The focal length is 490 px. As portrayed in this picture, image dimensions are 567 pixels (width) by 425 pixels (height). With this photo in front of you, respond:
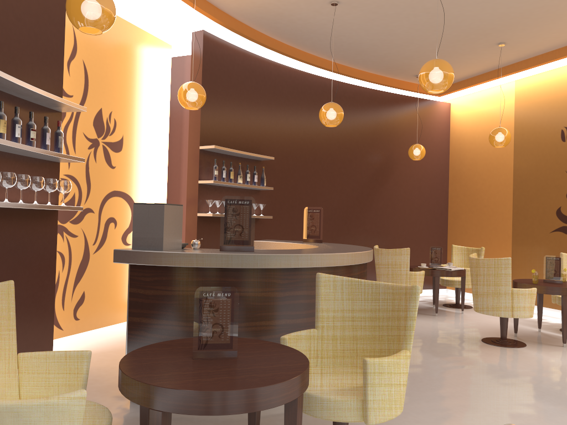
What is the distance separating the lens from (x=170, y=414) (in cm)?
194

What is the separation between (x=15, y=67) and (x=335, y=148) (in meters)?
5.54

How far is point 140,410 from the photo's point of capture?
8.07 ft

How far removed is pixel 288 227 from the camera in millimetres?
7797

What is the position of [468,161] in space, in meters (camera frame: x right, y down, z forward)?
(3.51, -0.97, 9.33)

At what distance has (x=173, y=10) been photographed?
601cm

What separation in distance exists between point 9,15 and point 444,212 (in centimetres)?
813

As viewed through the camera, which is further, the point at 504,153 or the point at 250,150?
the point at 504,153

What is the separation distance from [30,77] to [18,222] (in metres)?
1.17

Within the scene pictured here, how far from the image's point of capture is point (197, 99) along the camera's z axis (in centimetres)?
509

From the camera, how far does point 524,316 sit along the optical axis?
5.39 metres

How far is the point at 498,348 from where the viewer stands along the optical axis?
5.41 metres

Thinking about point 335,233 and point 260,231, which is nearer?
point 260,231

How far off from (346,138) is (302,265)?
5373 millimetres

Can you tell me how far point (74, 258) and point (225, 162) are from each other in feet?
7.70

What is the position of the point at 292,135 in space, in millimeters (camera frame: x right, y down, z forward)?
(146, -1226, 7852)

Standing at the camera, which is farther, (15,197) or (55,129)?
(55,129)

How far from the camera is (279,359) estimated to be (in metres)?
2.32

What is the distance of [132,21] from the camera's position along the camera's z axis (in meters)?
6.37

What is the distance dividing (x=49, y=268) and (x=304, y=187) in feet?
15.0

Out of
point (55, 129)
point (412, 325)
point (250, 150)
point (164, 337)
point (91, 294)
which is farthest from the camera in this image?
point (250, 150)

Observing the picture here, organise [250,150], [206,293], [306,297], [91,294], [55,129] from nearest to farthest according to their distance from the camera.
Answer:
1. [206,293]
2. [306,297]
3. [55,129]
4. [91,294]
5. [250,150]

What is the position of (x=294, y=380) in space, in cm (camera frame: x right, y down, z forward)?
(5, 71, 206)
